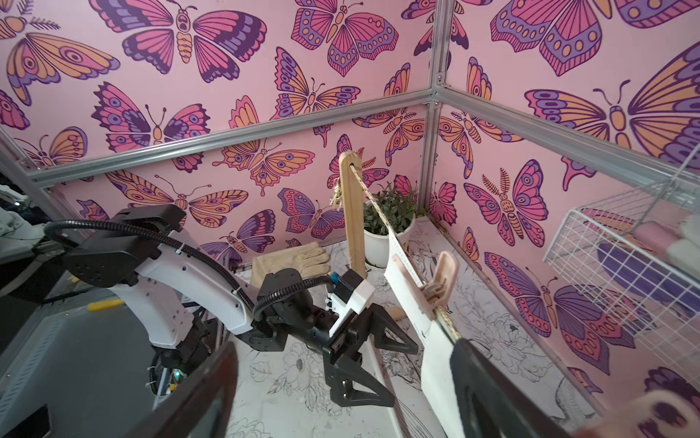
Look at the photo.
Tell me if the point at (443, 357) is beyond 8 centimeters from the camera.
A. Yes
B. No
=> A.
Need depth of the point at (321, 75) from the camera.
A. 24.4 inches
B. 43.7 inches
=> A.
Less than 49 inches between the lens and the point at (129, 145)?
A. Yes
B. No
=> A.
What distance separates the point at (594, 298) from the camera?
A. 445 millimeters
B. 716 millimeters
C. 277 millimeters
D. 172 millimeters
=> A.
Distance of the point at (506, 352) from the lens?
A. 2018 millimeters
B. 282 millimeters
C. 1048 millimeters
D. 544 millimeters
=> D.
